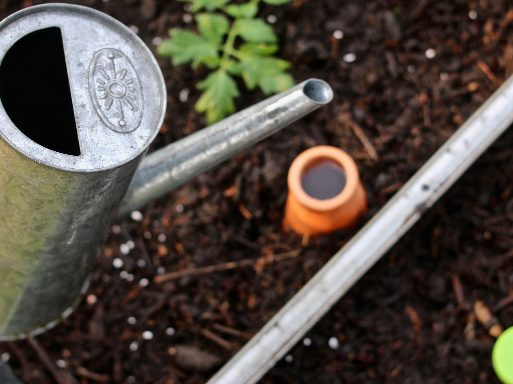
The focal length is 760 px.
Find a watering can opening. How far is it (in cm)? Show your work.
Location: (39, 91)
Edges: (26, 34), (54, 150)
Size in the image = sqrt((54 - 26)**2 + (150 - 34)**2) = 119 px
Physical size ~ 7.2 cm
Depth = focal length * physical size / size in the image = 760 * 7.2 / 119 = 46.0 cm
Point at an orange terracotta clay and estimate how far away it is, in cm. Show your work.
Location: (323, 209)
Edges: (313, 234), (336, 148)
Size in the image = sqrt((336 - 313)**2 + (234 - 148)**2) = 89 px
Physical size ~ 7.2 cm
Depth = focal length * physical size / size in the image = 760 * 7.2 / 89 = 61.5 cm
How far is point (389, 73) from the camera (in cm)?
70.0
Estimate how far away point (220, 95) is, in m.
0.653
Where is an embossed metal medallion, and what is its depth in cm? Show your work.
Location: (115, 90)
Edges: (104, 48), (127, 132)
Size in the image = sqrt((127 - 104)**2 + (132 - 48)**2) = 87 px
Physical size ~ 4.9 cm
Depth = focal length * physical size / size in the image = 760 * 4.9 / 87 = 42.8 cm
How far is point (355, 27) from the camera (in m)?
0.720
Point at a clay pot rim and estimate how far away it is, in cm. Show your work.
Location: (317, 156)
Edges: (287, 183), (358, 172)
Size in the image = sqrt((358 - 287)**2 + (183 - 172)**2) = 72 px
Physical size ~ 5.7 cm
Depth = focal length * physical size / size in the image = 760 * 5.7 / 72 = 60.2 cm
